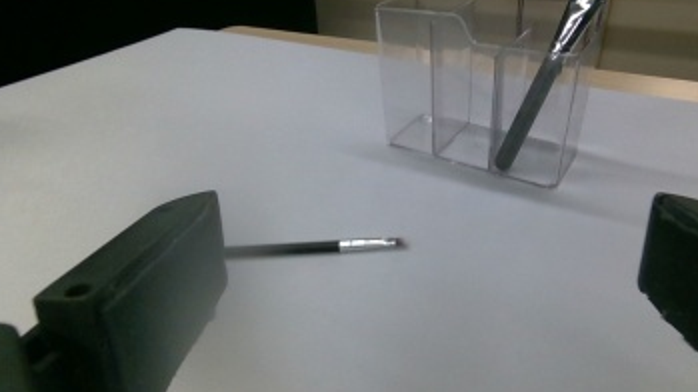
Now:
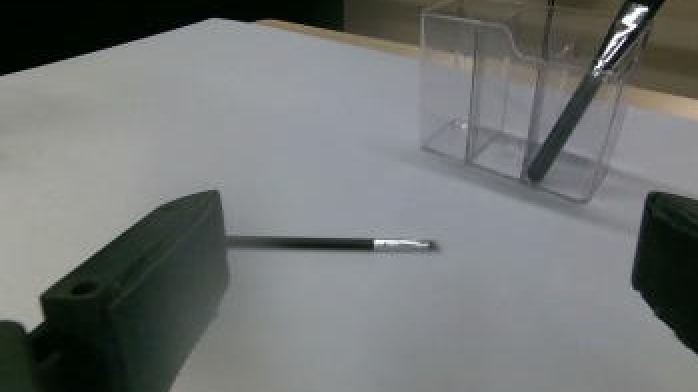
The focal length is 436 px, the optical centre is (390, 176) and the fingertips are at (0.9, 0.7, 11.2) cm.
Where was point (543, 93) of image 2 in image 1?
[502, 80]
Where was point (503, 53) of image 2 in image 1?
[461, 42]
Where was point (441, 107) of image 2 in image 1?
[404, 101]
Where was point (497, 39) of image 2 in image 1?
[451, 28]
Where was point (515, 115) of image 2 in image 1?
[482, 104]
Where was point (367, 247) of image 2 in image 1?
[335, 249]
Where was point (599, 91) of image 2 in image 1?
[559, 74]
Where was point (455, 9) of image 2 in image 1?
[411, 1]
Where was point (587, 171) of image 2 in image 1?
[553, 156]
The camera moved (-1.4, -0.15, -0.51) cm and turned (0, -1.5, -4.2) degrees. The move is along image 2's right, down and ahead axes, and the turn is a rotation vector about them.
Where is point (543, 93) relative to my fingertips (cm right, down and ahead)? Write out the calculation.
Same point in image 1: (502, 80)
Lens distortion: small
With the camera's turn undone = (502, 80) rotated by (0, 1.5, 4.2) degrees = (521, 88)
Parallax in x = 521 − 543 = -22 px
Pixels from centre = 521 − 390 = 131 px
Depth = (focal length × move right − pixels from centre × move ahead) ÷ parallax = (436 × (-1.4) − 131 × (-0.51)) ÷ (-22) = (-610.4 − (-66.81)) ÷ (-22) = -543.59 ÷ (-22) = 24.7 cm
Right of the camera = (x − centre x) × depth ÷ focal length = (543 − 390) × 24.7 ÷ 436 = 8.7 cm
Down from the camera = (y − centre y) × depth ÷ focal length = (93 − 176) × 24.7 ÷ 436 = -4.7 cm
Offset = (right, down, depth) − fingertips = (8.7, -4.7, 24.7) − (0.9, 0.7, 11.2) = (7.8, -5.4, 13.5) cm
Between the fingers? no
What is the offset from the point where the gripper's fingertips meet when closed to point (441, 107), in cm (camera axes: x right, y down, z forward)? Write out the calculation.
Same point in image 1: (404, 101)
Lens distortion: small
With the camera's turn undone = (404, 101) rotated by (0, 1.5, 4.2) degrees = (421, 103)
Parallax in x = 421 − 441 = -20 px
Pixels from centre = 421 − 390 = 31 px
Depth = (focal length × move right − pixels from centre × move ahead) ÷ parallax = (436 × (-1.4) − 31 × (-0.51)) ÷ (-20) = (-610.4 − (-15.81)) ÷ (-20) = -594.59 ÷ (-20) = 29.7 cm
Right of the camera = (x − centre x) × depth ÷ focal length = (441 − 390) × 29.7 ÷ 436 = 3.5 cm
Down from the camera = (y − centre y) × depth ÷ focal length = (107 − 176) × 29.7 ÷ 436 = -4.7 cm
Offset = (right, down, depth) − fingertips = (3.5, -4.7, 29.7) − (0.9, 0.7, 11.2) = (2.6, -5.4, 18.5) cm
Between the fingers? no
